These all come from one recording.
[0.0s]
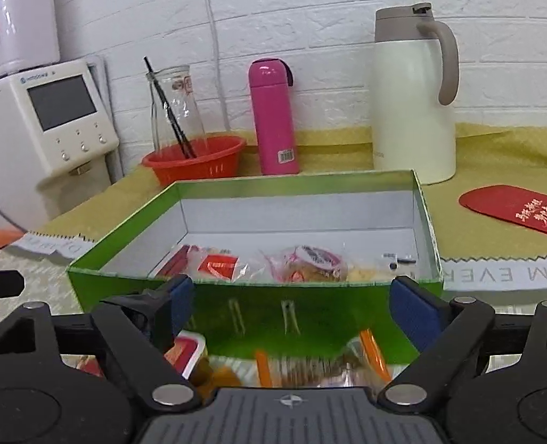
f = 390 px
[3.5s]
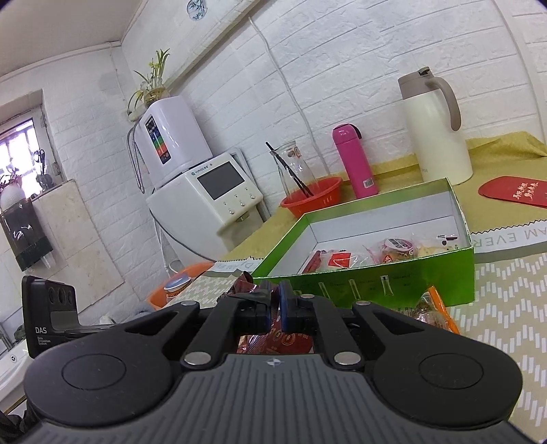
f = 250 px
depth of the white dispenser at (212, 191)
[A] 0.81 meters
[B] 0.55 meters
A
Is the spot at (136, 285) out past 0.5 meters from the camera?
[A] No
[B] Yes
B
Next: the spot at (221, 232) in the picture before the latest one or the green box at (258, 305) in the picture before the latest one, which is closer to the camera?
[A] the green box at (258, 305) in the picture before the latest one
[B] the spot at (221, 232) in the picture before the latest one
A
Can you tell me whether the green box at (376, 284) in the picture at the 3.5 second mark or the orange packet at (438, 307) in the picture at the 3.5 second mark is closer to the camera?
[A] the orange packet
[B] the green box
A
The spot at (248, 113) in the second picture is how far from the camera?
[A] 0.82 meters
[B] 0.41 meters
A
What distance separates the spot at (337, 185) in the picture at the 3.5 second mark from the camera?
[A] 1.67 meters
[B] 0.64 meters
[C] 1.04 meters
B
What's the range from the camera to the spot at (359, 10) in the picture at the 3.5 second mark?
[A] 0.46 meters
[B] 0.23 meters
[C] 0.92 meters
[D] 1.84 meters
A
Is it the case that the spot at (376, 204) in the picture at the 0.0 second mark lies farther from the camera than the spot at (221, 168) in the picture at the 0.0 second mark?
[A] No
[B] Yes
A
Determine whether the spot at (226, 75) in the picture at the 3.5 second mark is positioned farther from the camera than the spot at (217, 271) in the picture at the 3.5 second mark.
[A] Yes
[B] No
A
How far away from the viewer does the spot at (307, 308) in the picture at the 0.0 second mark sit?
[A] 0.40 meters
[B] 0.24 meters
B
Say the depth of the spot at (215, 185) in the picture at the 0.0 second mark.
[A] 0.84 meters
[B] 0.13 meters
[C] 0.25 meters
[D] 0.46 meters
D
